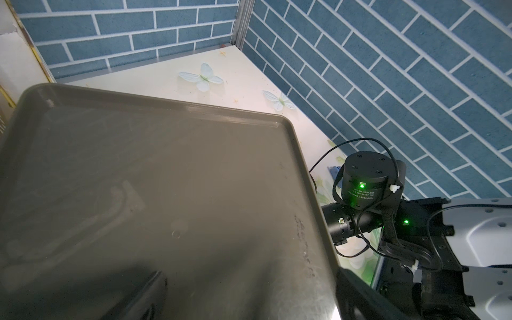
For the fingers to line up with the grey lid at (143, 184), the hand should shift 2.8 inches left.
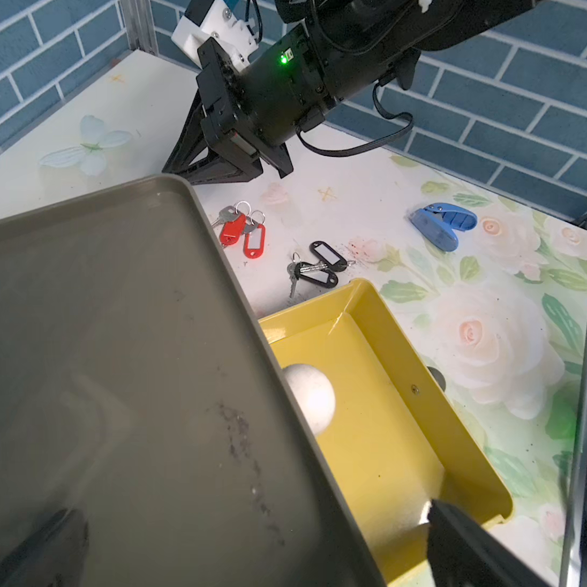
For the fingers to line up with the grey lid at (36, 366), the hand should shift 2.9 inches left.
